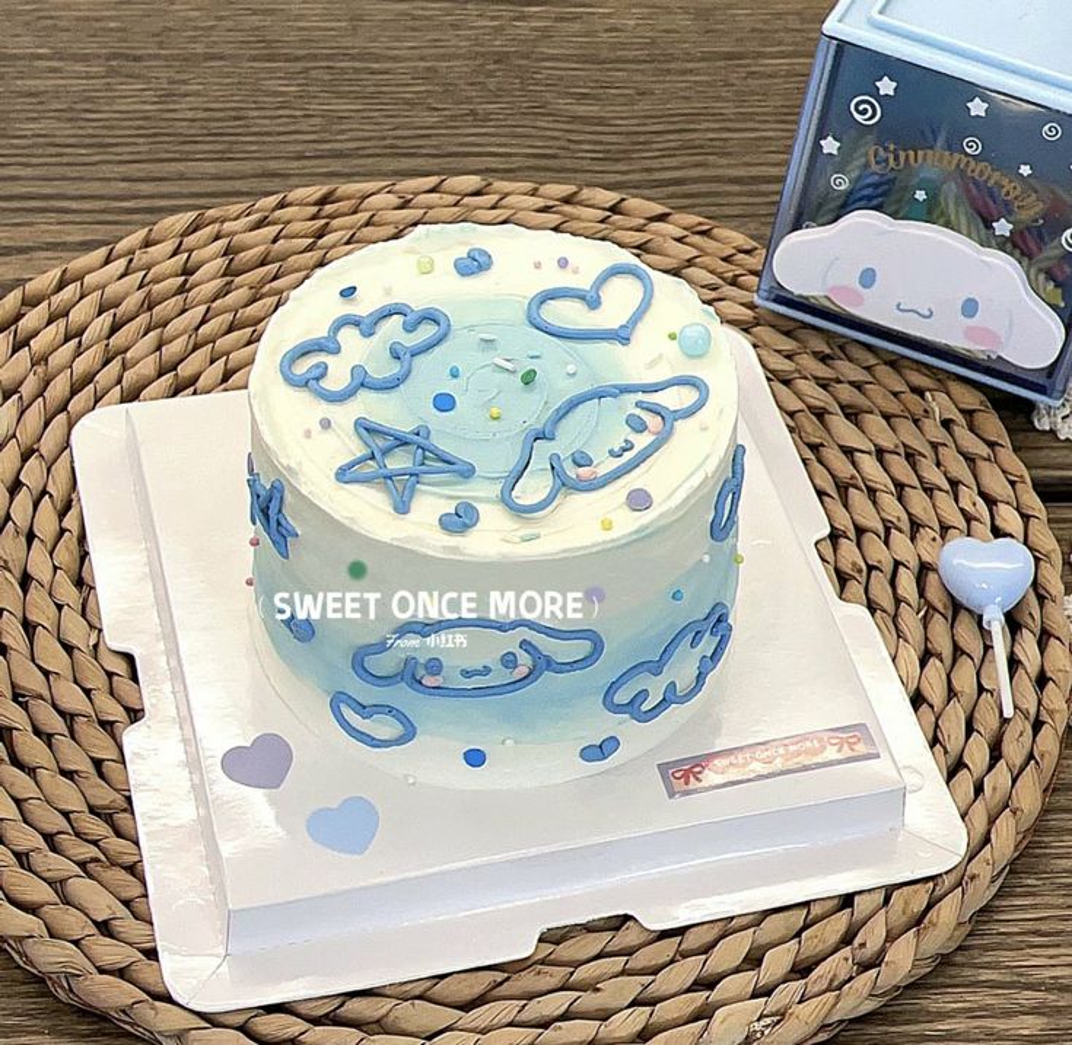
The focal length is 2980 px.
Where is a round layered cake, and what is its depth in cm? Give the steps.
Pixel: (496, 505)
Edges: (474, 225), (514, 784)
Apparent size = √((514 - 474)² + (784 - 225)²) = 560 px
Real size ≈ 16.2 cm
Depth = focal length · real size / apparent size = 2980 · 16.2 / 560 = 86.2 cm
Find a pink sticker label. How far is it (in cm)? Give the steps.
Pixel: (767, 761)
Edges: (662, 781), (872, 741)
Apparent size = √((872 - 662)² + (781 - 741)²) = 214 px
Real size ≈ 6.4 cm
Depth = focal length · real size / apparent size = 2980 · 6.4 / 214 = 89.1 cm
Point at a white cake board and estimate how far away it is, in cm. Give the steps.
Pixel: (482, 843)
Edges: (139, 726), (948, 799)
Apparent size = √((948 - 139)² + (799 - 726)²) = 812 px
Real size ≈ 24.3 cm
Depth = focal length · real size / apparent size = 2980 · 24.3 / 812 = 89.2 cm
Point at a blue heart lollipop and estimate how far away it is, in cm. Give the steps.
Pixel: (989, 589)
Edges: (977, 539), (1011, 716)
Apparent size = √((1011 - 977)² + (716 - 539)²) = 180 px
Real size ≈ 5.8 cm
Depth = focal length · real size / apparent size = 2980 · 5.8 / 180 = 96.0 cm
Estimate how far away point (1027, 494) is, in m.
1.000
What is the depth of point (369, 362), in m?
0.870
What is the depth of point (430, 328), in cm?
88.1
